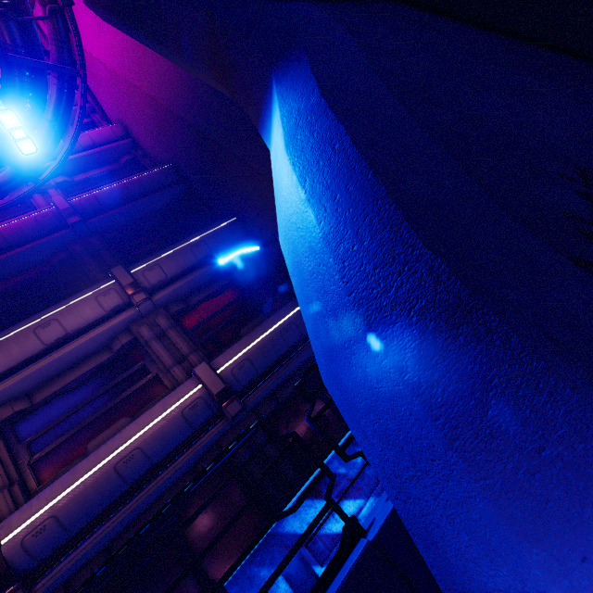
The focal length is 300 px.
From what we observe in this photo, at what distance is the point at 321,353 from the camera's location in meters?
2.02

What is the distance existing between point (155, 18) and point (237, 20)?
2.60 m

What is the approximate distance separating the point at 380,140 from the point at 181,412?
25.0 feet

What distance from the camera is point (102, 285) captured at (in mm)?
9398

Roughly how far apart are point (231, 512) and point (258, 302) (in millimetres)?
6342

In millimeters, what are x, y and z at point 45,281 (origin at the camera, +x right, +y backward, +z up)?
(-9107, -10773, 556)

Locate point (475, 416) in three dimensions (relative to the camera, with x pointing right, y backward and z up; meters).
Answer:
(0.64, -1.06, -0.43)

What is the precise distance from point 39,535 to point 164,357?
4.42m

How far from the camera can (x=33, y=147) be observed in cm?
561

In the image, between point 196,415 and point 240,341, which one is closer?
point 196,415

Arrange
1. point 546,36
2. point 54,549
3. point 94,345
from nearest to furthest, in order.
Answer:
point 546,36
point 54,549
point 94,345

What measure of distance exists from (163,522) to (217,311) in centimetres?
861

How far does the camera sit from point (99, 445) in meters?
7.62

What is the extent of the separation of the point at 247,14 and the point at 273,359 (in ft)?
24.2

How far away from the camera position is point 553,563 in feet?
2.91

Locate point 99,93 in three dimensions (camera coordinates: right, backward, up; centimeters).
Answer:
(-1000, -1506, 1033)

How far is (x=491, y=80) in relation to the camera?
140 inches

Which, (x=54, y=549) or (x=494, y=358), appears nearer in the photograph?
(x=494, y=358)

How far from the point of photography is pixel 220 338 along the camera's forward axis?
10102 millimetres

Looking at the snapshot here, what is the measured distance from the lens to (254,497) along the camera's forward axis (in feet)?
8.10

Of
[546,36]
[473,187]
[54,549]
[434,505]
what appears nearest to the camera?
[434,505]

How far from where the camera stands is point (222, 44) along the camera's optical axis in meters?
4.31
